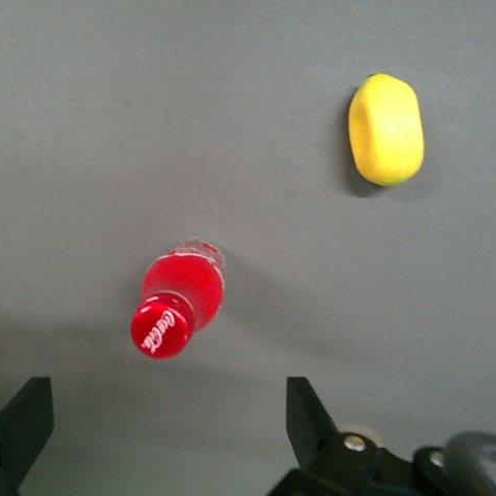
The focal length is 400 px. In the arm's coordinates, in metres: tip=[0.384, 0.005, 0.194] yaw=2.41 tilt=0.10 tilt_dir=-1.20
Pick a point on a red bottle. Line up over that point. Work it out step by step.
Red bottle: pixel (183, 281)
Where the gripper would land: (201, 288)
Error right in the picture ≈ 0.002 m
Error up in the picture ≈ 0.031 m
Picture right, in the arm's axes = (cos(yaw), sin(yaw)) = (cos(2.41), sin(2.41)) = (-0.744, 0.668)
Picture up, in the arm's axes = (-sin(yaw), cos(yaw)) = (-0.668, -0.744)
Move = error right · picture right + error up · picture up = 0.002 · (-0.744, 0.668) + 0.031 · (-0.668, -0.744) = (-0.022, -0.022) m
Target = tip + move = (0.384, 0.005) + (-0.022, -0.022) = (0.362, -0.017) m
Distance to move = √((-0.022)² + (-0.022)²) = 0.031 m
Lined up before the move (within 0.02 m)? 0.031 ≥ 0.02, so no
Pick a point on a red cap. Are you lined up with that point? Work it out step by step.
Red cap: pixel (160, 322)
Where the gripper would land: (201, 288)
Error right in the picture ≈ -0.003 m
Error up in the picture ≈ 0.020 m, after correcting for the viewing angle (in raw pixels, the point is below the landing spot)
Picture right, in the arm's axes = (cos(yaw), sin(yaw)) = (cos(2.41), sin(2.41)) = (-0.744, 0.668)
Picture up, in the arm's axes = (-sin(yaw), cos(yaw)) = (-0.668, -0.744)
Move = error right · picture right + error up · picture up = -0.003 · (-0.744, 0.668) + 0.020 · (-0.668, -0.744) = (-0.011, -0.017) m
Target = tip + move = (0.384, 0.005) + (-0.011, -0.017) = (0.373, -0.012) m
Distance to move = √((-0.011)² + (-0.017)²) = 0.02025 m
Lined up (within 0.02 m)? 0.02025 ≥ 0.02, so no
